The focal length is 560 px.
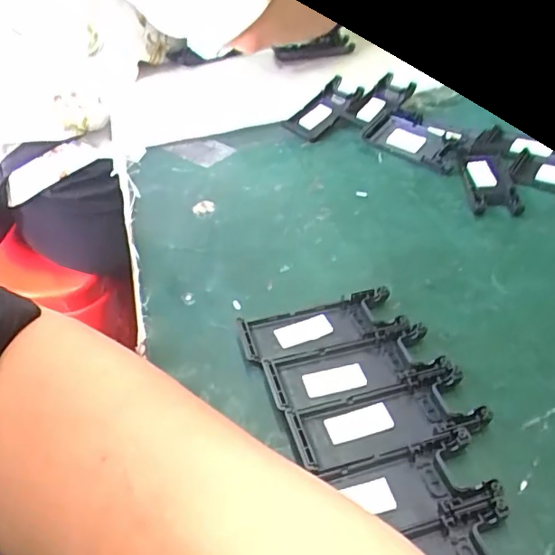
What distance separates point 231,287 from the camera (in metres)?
0.391

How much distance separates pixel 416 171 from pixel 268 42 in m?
0.227

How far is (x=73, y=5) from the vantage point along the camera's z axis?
695mm

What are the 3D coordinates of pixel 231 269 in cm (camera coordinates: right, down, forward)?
(-3.3, -0.6, 40.6)

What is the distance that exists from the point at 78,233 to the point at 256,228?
1.367ft

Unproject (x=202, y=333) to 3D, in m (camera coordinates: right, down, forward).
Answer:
(-0.050, 0.037, 0.371)

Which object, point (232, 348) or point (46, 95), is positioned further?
point (46, 95)

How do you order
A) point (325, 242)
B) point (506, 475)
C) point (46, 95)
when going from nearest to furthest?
1. point (506, 475)
2. point (325, 242)
3. point (46, 95)

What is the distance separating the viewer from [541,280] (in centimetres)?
37.7

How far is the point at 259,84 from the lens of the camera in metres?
0.688

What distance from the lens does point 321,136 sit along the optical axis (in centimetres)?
54.8

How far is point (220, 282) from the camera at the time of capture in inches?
15.57

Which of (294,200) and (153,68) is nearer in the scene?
(294,200)

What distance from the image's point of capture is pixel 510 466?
0.281 metres

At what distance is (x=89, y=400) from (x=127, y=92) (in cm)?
52.3

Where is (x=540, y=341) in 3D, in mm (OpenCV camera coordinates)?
(161, 39, 342)

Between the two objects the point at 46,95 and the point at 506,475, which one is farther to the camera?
the point at 46,95

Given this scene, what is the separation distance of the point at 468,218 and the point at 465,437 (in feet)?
0.662

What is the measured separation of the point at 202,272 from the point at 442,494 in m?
0.222

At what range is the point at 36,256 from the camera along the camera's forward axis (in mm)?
809

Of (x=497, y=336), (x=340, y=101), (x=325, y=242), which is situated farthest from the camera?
(x=340, y=101)

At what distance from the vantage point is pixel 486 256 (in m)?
0.399

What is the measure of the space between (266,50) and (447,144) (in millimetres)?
241
